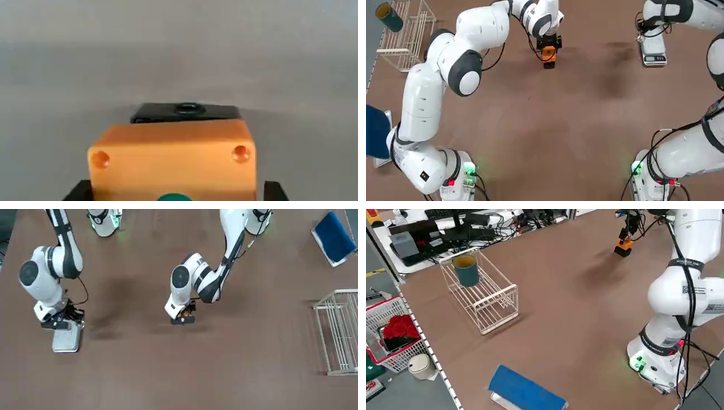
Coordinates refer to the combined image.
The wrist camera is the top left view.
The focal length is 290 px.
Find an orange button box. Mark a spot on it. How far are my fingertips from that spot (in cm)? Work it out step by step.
Where the fingertips would meet: pixel (181, 185), depth ~ 15.6 cm
Orange button box: pixel (174, 196), depth ~ 13.1 cm
Ahead = object depth - fingertip depth = 13.1 - 15.6 = -2.5 cm
Right of the fingertips ~ -0.2 cm
Down from the fingertips ~ -0.3 cm
Total distance = sqrt(ahead**2 + right**2 + down**2) = sqrt((-2.5)**2 + (-0.2)**2 + (-0.3)**2) = 2.5 cm
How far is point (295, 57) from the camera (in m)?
0.198
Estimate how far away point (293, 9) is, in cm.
19.2
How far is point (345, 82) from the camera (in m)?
0.201
